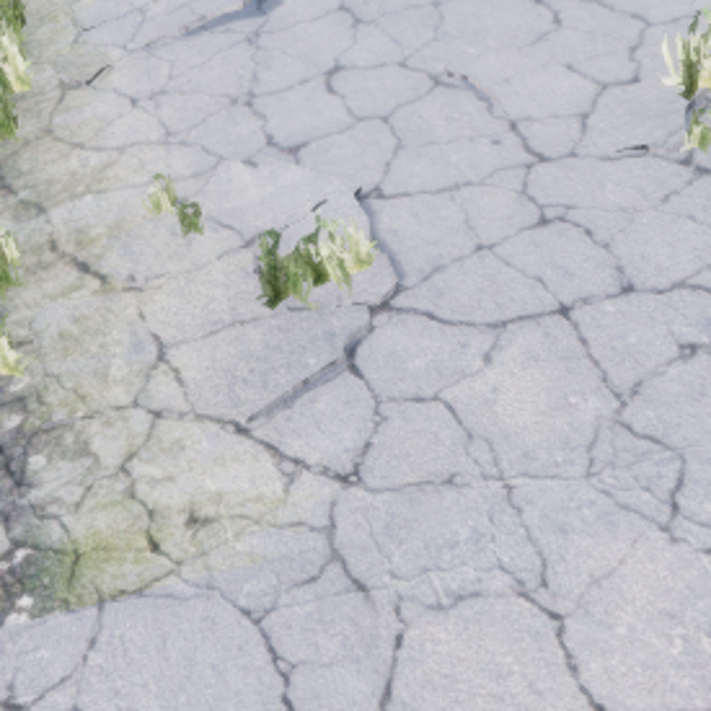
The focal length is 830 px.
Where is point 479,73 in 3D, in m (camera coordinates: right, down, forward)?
(0.69, -1.66, 5.21)

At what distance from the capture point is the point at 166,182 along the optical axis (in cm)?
462

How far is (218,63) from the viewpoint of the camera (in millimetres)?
5698

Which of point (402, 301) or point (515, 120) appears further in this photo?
point (515, 120)

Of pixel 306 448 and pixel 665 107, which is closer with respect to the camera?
pixel 306 448

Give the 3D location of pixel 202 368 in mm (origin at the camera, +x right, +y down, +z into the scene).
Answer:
(-760, 70, 3956)

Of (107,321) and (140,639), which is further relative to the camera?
(107,321)

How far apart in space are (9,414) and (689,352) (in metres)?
3.12

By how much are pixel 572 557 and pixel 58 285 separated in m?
2.94

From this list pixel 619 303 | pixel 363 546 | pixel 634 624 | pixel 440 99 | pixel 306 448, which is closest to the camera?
pixel 634 624

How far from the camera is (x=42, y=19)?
20.6ft

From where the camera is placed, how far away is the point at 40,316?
13.6ft

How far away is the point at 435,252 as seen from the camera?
4363 millimetres

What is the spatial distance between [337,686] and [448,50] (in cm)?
409

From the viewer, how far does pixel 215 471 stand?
3571 mm

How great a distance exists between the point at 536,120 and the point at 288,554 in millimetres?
2991

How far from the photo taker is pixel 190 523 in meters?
3.41

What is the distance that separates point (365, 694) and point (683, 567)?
49.4 inches

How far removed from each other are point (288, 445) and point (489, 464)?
33.6 inches

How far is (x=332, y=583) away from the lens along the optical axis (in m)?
3.21

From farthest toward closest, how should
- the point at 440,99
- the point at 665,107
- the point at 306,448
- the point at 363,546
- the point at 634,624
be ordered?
the point at 440,99
the point at 665,107
the point at 306,448
the point at 363,546
the point at 634,624

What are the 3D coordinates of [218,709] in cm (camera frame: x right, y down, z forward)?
(-51, 130, 291)

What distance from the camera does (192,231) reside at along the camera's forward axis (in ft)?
15.1
